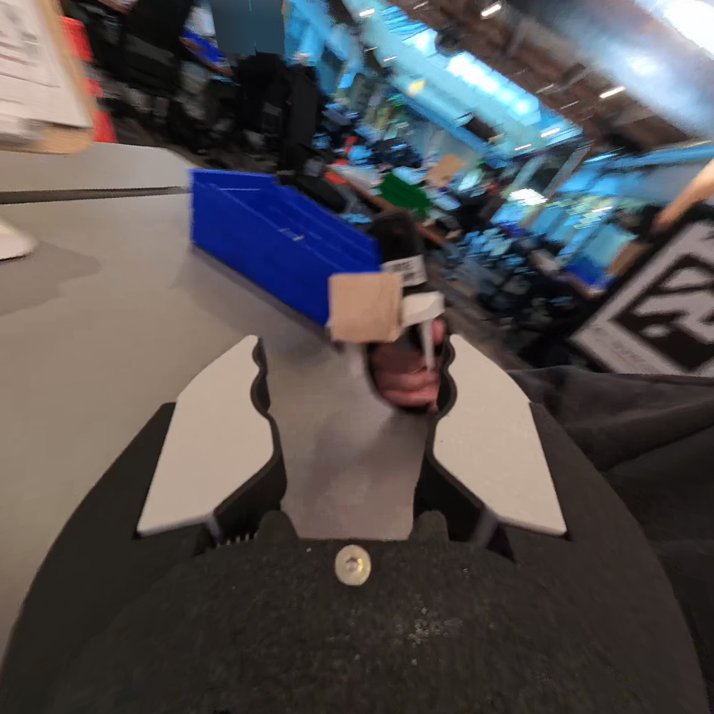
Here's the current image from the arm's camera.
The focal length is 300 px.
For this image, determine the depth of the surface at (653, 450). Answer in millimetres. Its depth is about 308 mm.
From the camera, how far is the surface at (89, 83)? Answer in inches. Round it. Depth: 51 in.
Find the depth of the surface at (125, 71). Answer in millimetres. The depth is 2059 mm.
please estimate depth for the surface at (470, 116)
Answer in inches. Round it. Approximately 87 in.
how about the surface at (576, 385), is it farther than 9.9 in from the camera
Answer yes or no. yes
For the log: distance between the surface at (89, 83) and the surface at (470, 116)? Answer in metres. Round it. 2.28 m or so.
